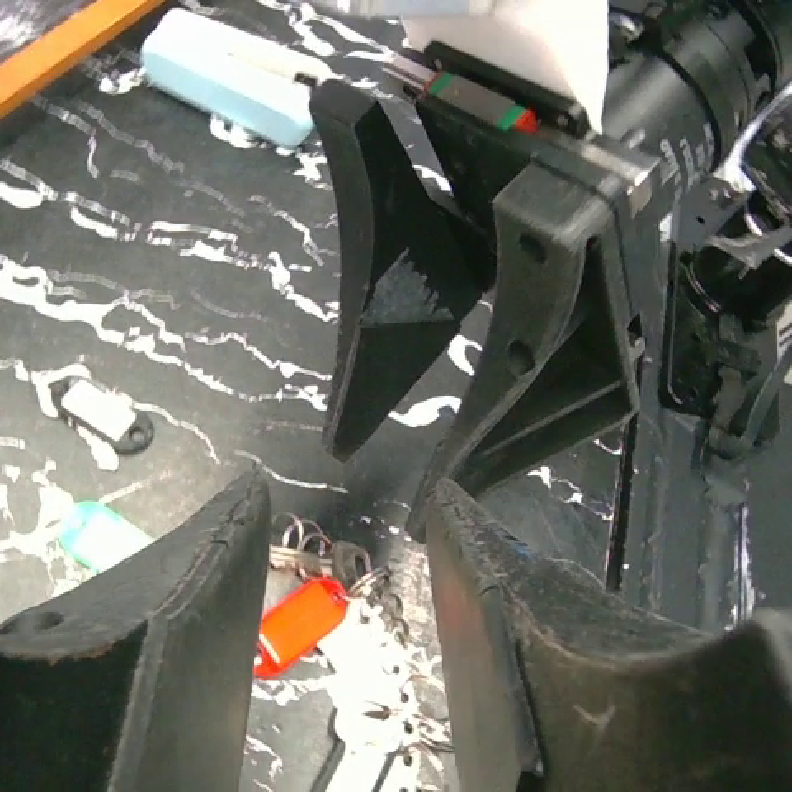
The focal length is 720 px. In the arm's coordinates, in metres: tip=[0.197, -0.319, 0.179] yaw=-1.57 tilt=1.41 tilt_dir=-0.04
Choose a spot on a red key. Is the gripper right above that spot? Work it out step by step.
Red key: pixel (304, 617)
Spot straight below the gripper: (254, 644)
Gap right in the picture ≈ 0.018 m
Gap up in the picture ≈ 0.009 m
Picture right, in the arm's axes = (cos(yaw), sin(yaw)) = (cos(-1.57), sin(-1.57)) = (0.001, -1.000)
Picture up, in the arm's axes = (-sin(yaw), cos(yaw)) = (1.000, 0.001)
Move = gap right × picture right + gap up × picture up = 0.018 × (0.001, -1.000) + 0.009 × (1.000, 0.001) = (0.009, -0.018) m
Target = tip + move = (0.197, -0.319) + (0.009, -0.018) = (0.206, -0.337) m
Distance to move = √(0.009² + (-0.018)²) = 0.02012 m
Lined up (within 0.02 m)? 0.02012 ≥ 0.02, so no
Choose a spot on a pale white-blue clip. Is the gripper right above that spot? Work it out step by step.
Pale white-blue clip: pixel (231, 73)
Spot straight below the gripper: (254, 644)
Gap right in the picture ≈ -0.040 m
Gap up in the picture ≈ 0.303 m
Picture right, in the arm's axes = (cos(yaw), sin(yaw)) = (cos(-1.57), sin(-1.57)) = (0.001, -1.000)
Picture up, in the arm's axes = (-sin(yaw), cos(yaw)) = (1.000, 0.001)
Move = gap right × picture right + gap up × picture up = -0.040 × (0.001, -1.000) + 0.303 × (1.000, 0.001) = (0.303, 0.040) m
Target = tip + move = (0.197, -0.319) + (0.303, 0.040) = (0.500, -0.279) m
Distance to move = √(0.303² + 0.040²) = 0.306 m
Lined up (within 0.02 m)? 0.306 ≥ 0.02, so no
